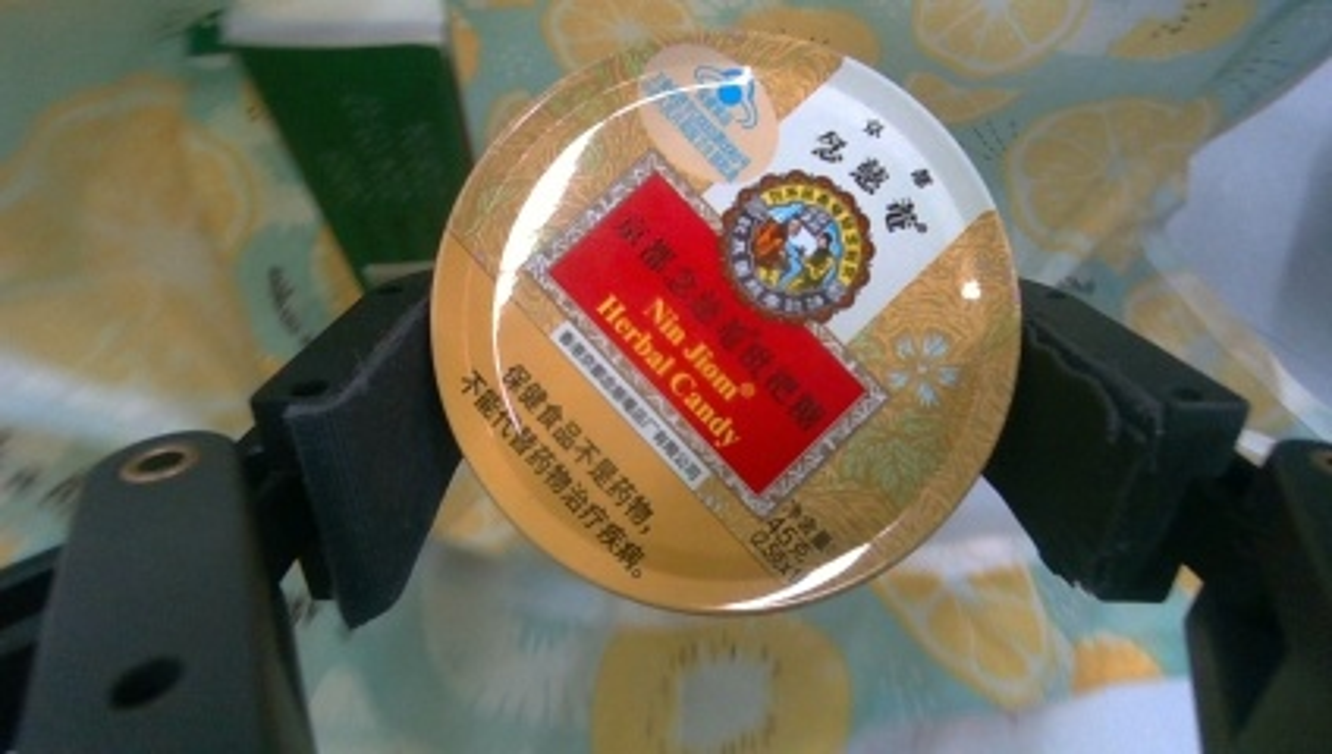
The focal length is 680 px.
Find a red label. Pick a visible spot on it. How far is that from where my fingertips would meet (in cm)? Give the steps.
Where the fingertips would meet: pixel (696, 347), depth ≈ 10.8 cm
Red label: pixel (752, 381), depth ≈ 7.1 cm
Forward = object depth − fingertip depth = 7.1 − 10.8 = -3.7 cm
Right of the fingertips ≈ 0.4 cm
Down from the fingertips ≈ 0.5 cm
Distance = √(forward² + right² + down²) = √((-3.7)² + 0.4² + 0.5²) = 3.8 cm
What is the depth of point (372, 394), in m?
0.07
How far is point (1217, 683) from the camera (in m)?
0.06
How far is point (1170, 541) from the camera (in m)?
0.07
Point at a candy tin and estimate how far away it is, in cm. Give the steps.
Position in the image: (724, 309)
Edge pixels: (451, 415), (1000, 232)
Size in pixels = √((1000 − 451)² + (415 − 232)²) = 579 px
Physical size ≈ 6.1 cm
Distance from the camera = focal length × physical size ÷ size in pixels = 680 × 6.1 ÷ 579 = 7.2 cm
